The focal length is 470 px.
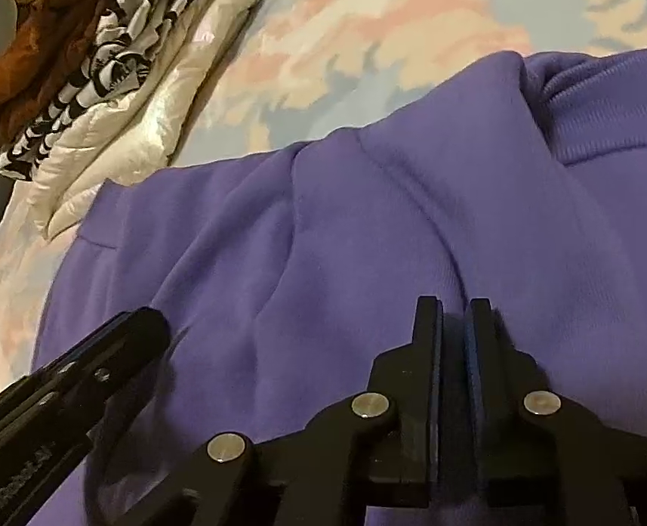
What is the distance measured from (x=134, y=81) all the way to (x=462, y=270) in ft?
1.285

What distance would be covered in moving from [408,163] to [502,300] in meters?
0.074

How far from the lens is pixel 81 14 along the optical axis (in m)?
0.370

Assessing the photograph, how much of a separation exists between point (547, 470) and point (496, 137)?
133mm

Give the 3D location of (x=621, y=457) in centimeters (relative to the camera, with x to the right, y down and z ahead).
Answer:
(4.6, 3.4, 6.1)

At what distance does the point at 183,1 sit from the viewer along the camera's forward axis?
1.433 ft

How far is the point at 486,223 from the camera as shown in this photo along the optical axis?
15.7 centimetres

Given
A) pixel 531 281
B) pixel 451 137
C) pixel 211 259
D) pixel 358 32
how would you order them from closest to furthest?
pixel 531 281 → pixel 451 137 → pixel 211 259 → pixel 358 32

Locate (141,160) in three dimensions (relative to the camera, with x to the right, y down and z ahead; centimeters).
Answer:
(-18.5, -9.2, 43.4)

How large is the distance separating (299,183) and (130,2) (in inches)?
13.35

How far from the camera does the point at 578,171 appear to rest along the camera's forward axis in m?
0.149

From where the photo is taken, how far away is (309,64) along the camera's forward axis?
0.396 metres

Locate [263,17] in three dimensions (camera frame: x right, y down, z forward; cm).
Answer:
(-8.8, -28.9, 51.2)

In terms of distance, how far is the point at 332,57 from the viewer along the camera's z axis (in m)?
0.382

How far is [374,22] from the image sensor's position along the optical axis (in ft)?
1.254

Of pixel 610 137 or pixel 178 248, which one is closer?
pixel 610 137

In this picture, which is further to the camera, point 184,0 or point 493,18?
point 184,0

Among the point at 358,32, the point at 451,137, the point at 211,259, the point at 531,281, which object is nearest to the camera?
the point at 531,281

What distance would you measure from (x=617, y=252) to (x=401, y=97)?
8.57 inches

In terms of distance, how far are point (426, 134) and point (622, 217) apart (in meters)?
0.089

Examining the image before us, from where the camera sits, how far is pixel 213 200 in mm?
269

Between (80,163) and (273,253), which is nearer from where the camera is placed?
(273,253)

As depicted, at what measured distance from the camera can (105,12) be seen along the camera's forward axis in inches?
15.07
